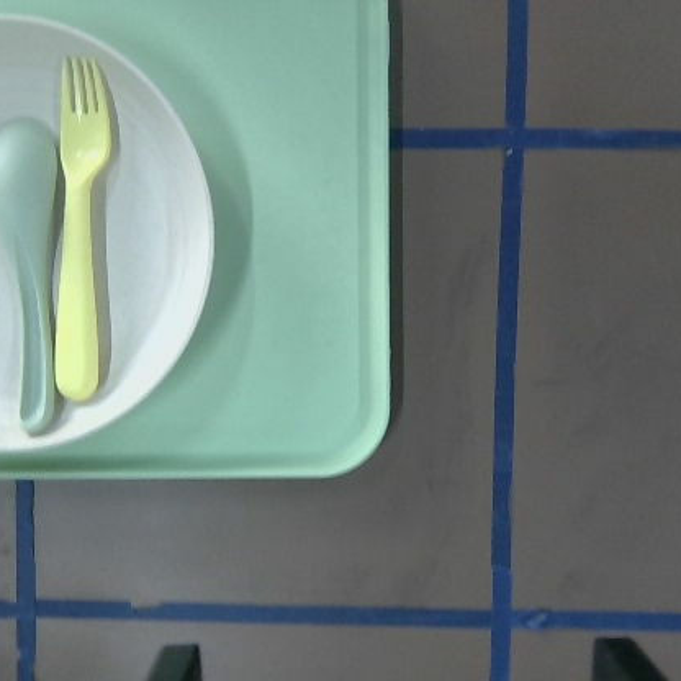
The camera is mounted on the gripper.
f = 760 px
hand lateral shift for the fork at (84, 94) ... Left 13 cm.
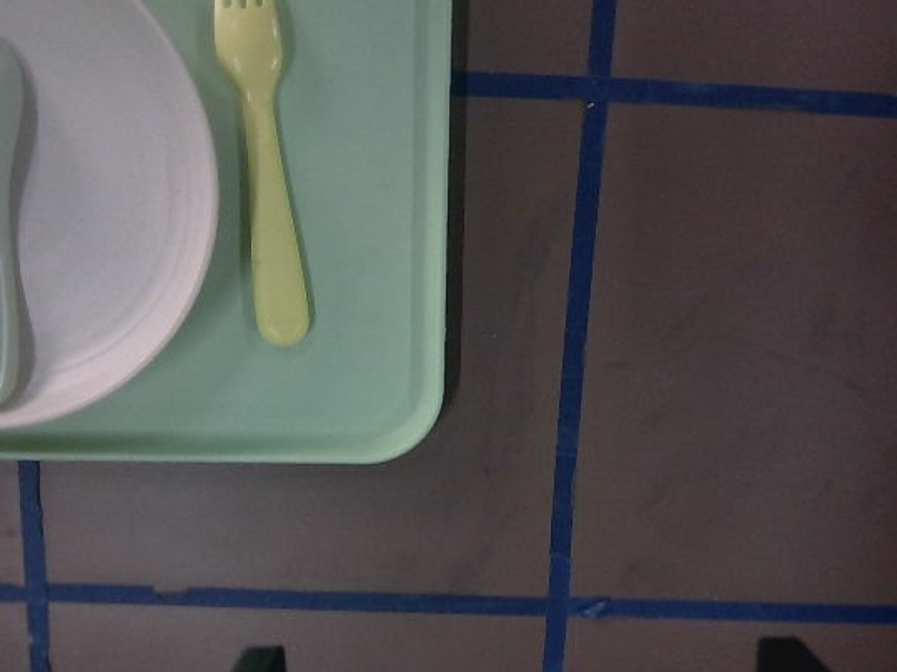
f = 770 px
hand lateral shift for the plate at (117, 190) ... Left 16 cm.
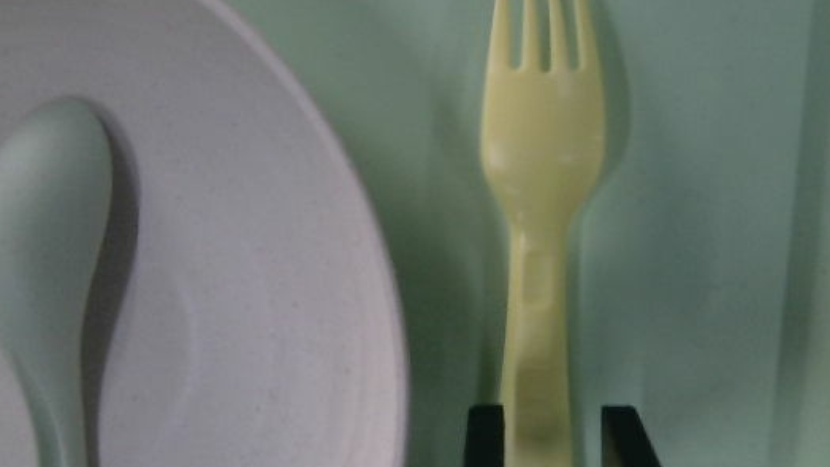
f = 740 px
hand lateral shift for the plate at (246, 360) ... Left 7 cm.
